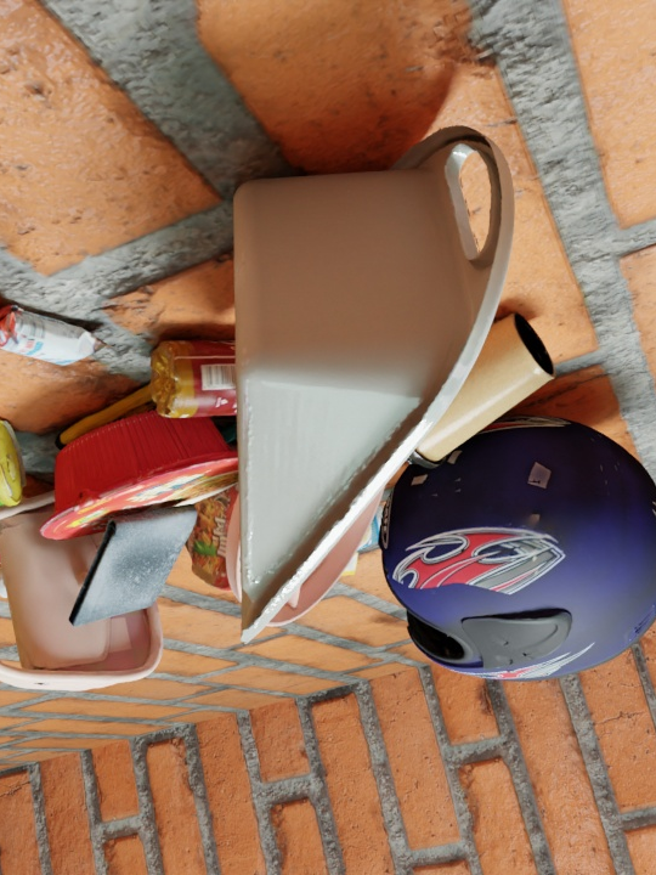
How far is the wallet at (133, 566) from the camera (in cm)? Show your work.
Edges: (70, 622), (195, 508)
True size ≈ 14.9 cm
Apparent size = √((195 − 70)² + (622 − 508)²) = 169 px
Focal length ≈ 1110 px
Distance from the camera = focal length × true size ÷ apparent size = 1110 × 14.9 ÷ 169 = 97.9 cm
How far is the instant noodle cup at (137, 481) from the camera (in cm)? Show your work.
Edges: (42, 527), (237, 464)
True size ≈ 17.3 cm
Apparent size = √((237 − 42)² + (527 − 464)²) = 205 px
Distance from the camera = focal length × true size ÷ apparent size = 1110 × 17.3 ÷ 205 = 93.7 cm
